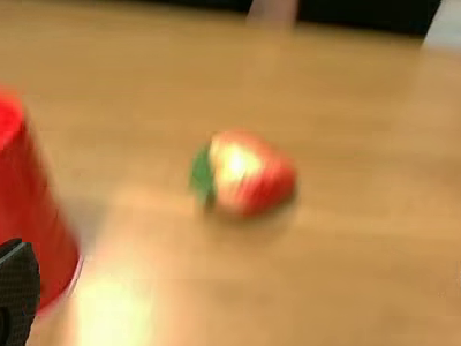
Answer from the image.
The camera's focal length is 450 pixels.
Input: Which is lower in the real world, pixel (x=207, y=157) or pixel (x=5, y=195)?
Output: pixel (x=207, y=157)
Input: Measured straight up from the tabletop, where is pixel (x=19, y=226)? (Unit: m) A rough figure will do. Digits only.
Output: 0.07
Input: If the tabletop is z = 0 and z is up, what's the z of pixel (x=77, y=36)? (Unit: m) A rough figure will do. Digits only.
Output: 0.00
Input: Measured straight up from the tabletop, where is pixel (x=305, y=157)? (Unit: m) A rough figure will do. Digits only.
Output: 0.00
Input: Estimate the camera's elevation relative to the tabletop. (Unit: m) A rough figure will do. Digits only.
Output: 0.25
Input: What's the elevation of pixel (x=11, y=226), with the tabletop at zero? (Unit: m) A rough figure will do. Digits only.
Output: 0.07
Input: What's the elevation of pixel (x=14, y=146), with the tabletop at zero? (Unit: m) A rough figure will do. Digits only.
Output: 0.11
